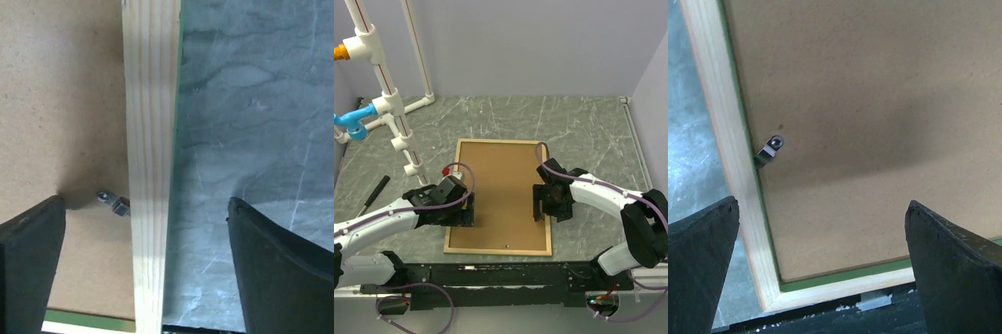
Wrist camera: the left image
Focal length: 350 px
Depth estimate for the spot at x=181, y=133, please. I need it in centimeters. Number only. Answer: 13.4
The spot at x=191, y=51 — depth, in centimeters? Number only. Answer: 11.2
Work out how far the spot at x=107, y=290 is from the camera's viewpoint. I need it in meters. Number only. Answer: 0.209
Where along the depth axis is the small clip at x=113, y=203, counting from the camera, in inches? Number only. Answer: 6.0
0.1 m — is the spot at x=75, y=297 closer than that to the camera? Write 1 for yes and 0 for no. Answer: 0
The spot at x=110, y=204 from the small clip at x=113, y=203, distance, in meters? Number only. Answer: 0.002
